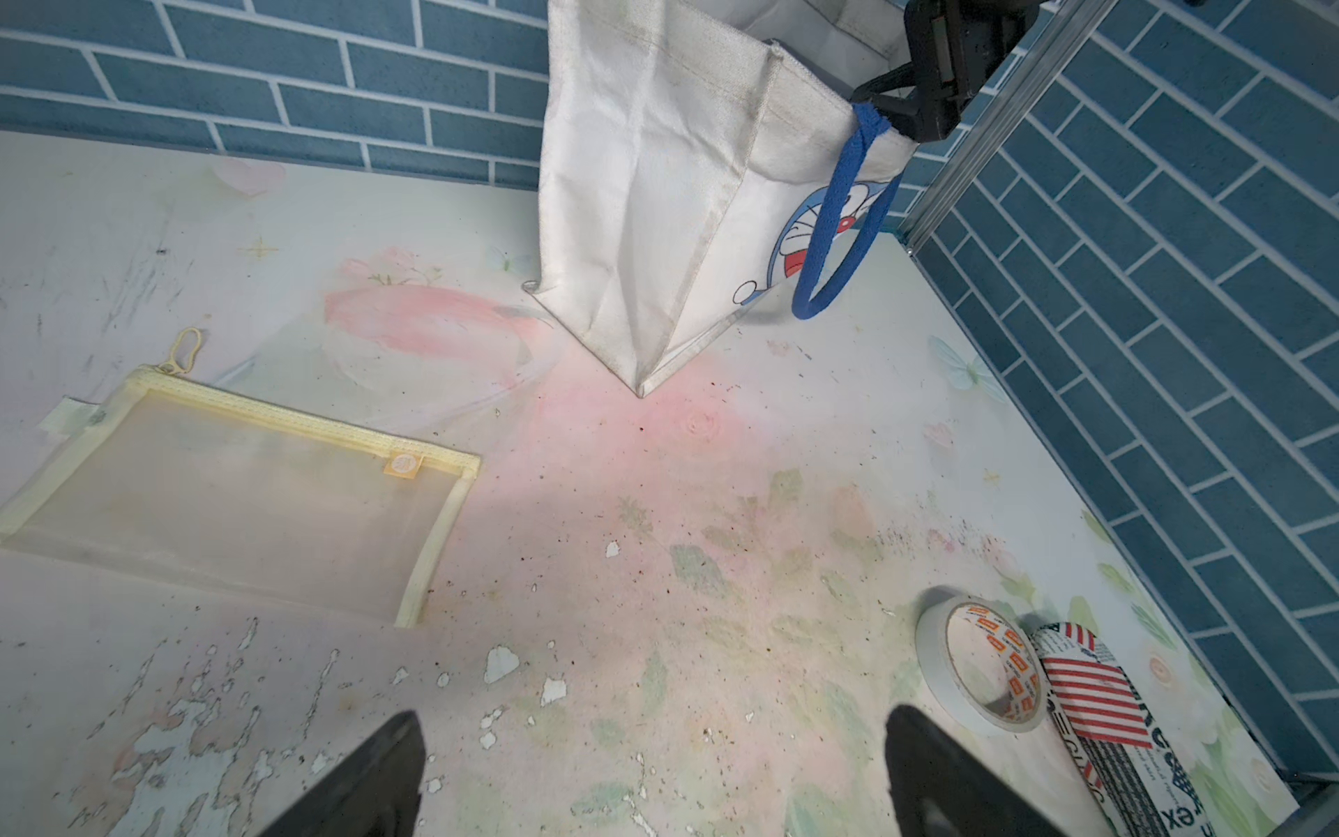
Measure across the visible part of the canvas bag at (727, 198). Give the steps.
True span ≈ 29.5 cm
Endpoints: (539, 198), (891, 198)
Span in pixels = 891 - 539 = 352 px
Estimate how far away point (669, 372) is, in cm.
43.6
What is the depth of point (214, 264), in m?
0.365
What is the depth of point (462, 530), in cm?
31.5
